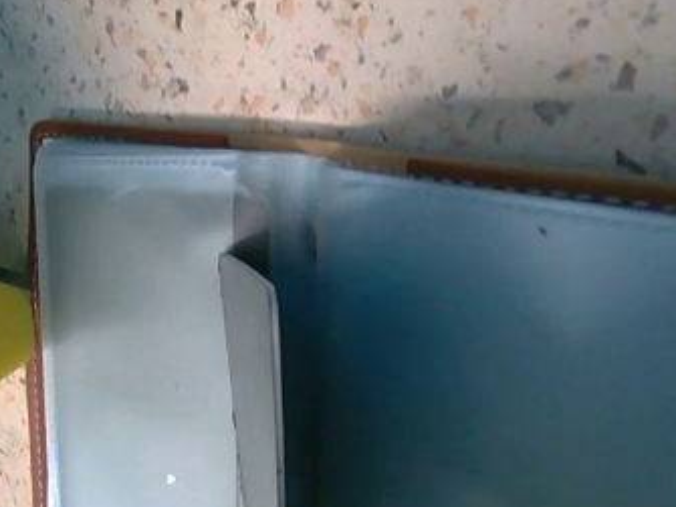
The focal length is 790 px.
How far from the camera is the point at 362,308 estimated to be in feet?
0.376

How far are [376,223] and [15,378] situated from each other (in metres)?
0.129

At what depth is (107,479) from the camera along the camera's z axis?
0.155 m

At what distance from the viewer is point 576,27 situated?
10.2 cm

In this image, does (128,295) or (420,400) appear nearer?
(420,400)

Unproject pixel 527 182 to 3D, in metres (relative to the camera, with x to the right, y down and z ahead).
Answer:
(0.024, -0.009, 0.103)

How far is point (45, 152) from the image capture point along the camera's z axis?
6.32 inches

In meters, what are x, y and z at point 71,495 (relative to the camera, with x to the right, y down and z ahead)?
(-0.057, 0.052, 0.162)

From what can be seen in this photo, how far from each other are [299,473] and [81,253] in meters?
0.065

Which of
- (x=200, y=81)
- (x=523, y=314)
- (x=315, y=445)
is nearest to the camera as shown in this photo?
(x=523, y=314)

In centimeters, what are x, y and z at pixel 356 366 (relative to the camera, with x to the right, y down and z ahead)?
(0.2, 1.7, 11.6)

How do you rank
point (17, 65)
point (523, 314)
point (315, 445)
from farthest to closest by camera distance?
point (17, 65), point (315, 445), point (523, 314)

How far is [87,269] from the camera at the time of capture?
0.498 feet

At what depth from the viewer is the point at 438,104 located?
0.376 feet

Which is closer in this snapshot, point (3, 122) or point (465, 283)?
point (465, 283)

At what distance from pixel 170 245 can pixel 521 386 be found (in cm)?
6.7

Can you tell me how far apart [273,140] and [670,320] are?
6.9 centimetres

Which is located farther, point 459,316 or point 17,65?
point 17,65

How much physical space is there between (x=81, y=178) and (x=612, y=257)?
101mm

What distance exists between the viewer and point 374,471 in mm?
115

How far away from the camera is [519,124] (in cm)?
10.8

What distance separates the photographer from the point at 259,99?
134 mm

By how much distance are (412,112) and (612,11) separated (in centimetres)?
3.0
